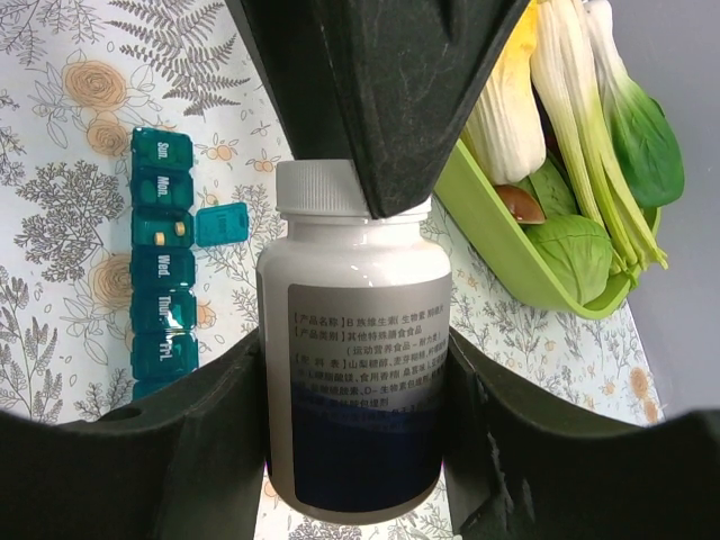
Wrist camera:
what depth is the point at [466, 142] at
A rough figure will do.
42 centimeters
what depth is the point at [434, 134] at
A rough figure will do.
9 centimeters
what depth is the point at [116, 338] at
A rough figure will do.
29 centimeters
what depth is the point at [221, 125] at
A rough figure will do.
36 centimeters
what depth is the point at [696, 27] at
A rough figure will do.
50 centimeters
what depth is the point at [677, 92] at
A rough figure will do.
53 centimeters
